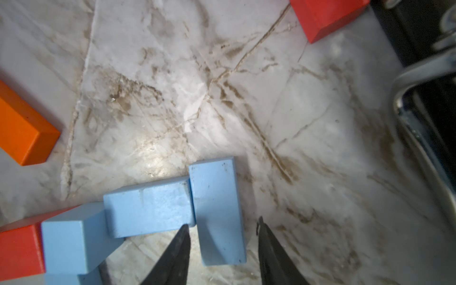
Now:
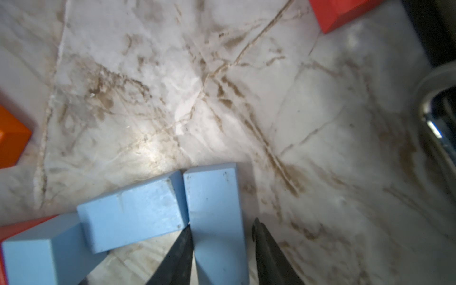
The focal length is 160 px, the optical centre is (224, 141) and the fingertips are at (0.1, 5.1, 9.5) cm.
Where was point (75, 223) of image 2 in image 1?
[101, 209]
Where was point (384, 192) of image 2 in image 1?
[368, 179]
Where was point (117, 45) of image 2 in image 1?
[134, 57]
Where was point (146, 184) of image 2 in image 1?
[165, 184]
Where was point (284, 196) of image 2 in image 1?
[280, 184]
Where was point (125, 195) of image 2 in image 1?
[146, 192]
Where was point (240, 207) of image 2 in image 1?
[237, 193]
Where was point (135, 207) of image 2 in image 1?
[154, 203]
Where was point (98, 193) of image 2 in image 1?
[117, 185]
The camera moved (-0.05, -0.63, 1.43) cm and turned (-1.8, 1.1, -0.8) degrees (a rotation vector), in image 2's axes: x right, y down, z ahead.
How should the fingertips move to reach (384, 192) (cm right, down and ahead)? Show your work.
Same point in image 1: (368, 179)
Lens distortion: small
With the camera's turn undone = (368, 179) rotated by (1.8, -1.1, 0.8) degrees = (361, 175)
Parallax in x = 361 - 384 = -23 px
Pixels from centre = 361 - 224 = 137 px
Depth = (focal length · move right - pixels from centre · move ahead) / parallax = (160 · (-0.05) - 137 · 1.43) / (-23) = (-8 - 195.91) / (-23) = -203.91 / (-23) = 8.9 cm
Right of the camera ≈ 8.9 cm
Down from the camera ≈ 2.6 cm
From the fingertips = (right, down, depth) - fingertips = (8.9, 2.6, 8.9) - (0.1, 5.1, 9.5) = (8.8, -2.5, -0.6) cm
Between the fingers? no
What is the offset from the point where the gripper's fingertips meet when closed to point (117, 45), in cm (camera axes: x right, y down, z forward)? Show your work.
Same point in image 1: (134, 57)
Lens distortion: small
With the camera's turn undone = (134, 57) rotated by (1.8, -1.1, 0.8) degrees = (130, 48)
Parallax in x = 130 - 117 = 13 px
Pixels from centre = 130 - 224 = -94 px
Depth = (focal length · move right - pixels from centre · move ahead) / parallax = (160 · (-0.05) - (-94) · 1.43) / 13 = (-8 - (-134.42)) / 13 = 126.42 / 13 = 9.7 cm
Right of the camera ≈ -6.5 cm
Down from the camera ≈ -5.4 cm
From the fingertips = (right, down, depth) - fingertips = (-6.5, -5.4, 9.7) - (0.1, 5.1, 9.5) = (-6.6, -10.5, 0.2) cm
Between the fingers? no
